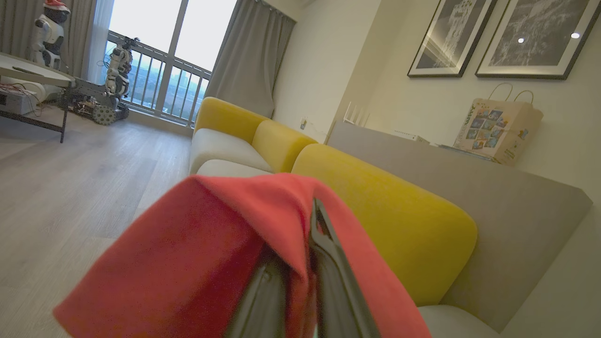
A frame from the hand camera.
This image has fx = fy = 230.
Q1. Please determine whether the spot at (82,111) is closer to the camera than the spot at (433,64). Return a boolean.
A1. false

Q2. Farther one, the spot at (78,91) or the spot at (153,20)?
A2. the spot at (153,20)

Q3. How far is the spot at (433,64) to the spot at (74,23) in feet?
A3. 11.6 ft

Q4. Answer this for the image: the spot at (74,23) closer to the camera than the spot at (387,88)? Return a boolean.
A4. false

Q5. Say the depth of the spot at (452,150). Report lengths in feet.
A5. 3.7 ft

